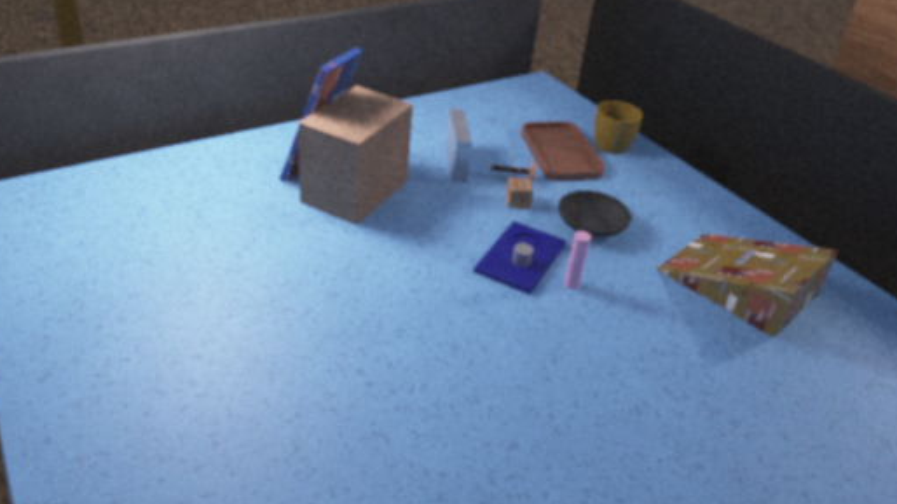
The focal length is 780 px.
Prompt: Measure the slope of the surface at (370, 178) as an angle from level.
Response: 90°

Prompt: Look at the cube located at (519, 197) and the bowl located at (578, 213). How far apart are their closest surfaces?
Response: 0.038 metres

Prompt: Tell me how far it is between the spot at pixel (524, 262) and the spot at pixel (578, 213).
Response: 0.165 metres

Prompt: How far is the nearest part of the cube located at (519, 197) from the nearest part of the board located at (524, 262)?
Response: 0.040 metres

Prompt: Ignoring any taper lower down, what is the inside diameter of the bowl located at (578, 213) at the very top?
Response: 0.094 metres

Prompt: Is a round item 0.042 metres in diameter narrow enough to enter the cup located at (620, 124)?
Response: Yep

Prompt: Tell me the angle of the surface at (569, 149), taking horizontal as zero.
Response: 0°

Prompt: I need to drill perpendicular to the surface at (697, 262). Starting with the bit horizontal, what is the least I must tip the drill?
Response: 67°

